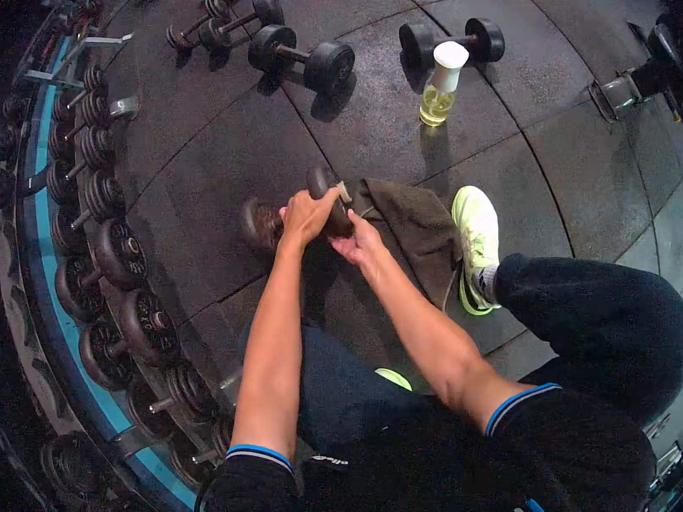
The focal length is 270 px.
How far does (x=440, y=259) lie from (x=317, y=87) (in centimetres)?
55.0

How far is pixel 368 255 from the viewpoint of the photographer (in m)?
0.461

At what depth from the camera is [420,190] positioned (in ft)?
1.939

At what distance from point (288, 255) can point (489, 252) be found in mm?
410

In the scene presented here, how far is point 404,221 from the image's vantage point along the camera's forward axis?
597 millimetres

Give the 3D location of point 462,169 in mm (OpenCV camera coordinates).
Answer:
(294, -215, 575)

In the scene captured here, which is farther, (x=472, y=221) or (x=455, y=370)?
(x=472, y=221)

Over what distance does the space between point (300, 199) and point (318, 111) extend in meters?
0.304

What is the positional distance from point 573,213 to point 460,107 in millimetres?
435

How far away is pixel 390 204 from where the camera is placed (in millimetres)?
598

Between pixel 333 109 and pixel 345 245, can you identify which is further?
pixel 333 109

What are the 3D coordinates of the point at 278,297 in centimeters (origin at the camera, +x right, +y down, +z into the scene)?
(-9.5, 6.1, 38.4)

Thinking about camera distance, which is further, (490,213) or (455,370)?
(490,213)

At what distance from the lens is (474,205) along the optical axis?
51.8 cm

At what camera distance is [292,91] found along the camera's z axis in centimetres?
61.6

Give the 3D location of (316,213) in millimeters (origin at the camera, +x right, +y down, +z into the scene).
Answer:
(-44, -75, 455)

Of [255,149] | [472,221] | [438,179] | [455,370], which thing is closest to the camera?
[455,370]

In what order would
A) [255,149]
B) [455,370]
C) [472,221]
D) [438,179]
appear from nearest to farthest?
[455,370] → [472,221] → [438,179] → [255,149]

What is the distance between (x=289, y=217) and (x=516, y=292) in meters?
0.412

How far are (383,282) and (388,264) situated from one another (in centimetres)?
3.6

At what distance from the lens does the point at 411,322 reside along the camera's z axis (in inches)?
14.17

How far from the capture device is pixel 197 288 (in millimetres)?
607

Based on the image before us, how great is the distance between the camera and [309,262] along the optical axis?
28.21 inches
